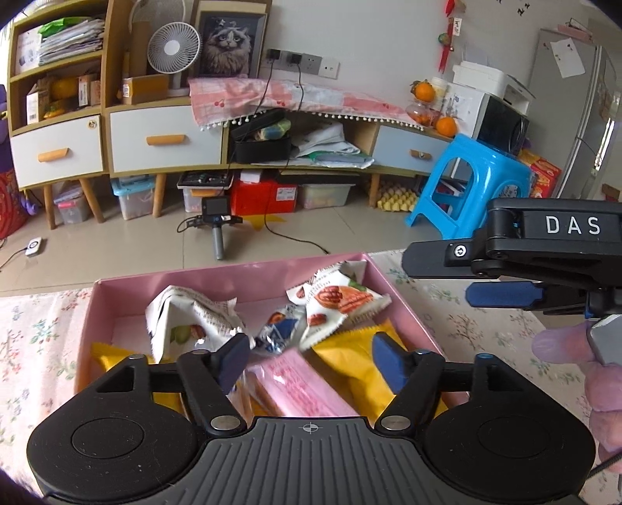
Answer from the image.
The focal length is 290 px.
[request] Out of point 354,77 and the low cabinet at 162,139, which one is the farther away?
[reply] Point 354,77.
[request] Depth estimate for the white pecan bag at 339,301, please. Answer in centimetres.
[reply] 22.1 centimetres.
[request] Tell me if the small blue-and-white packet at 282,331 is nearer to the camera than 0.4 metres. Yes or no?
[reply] Yes.
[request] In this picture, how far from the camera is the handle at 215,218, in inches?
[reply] 30.0 inches.
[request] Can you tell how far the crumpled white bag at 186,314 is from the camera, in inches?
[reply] 7.1 inches.
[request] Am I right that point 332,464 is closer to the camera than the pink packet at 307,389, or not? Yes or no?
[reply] Yes.
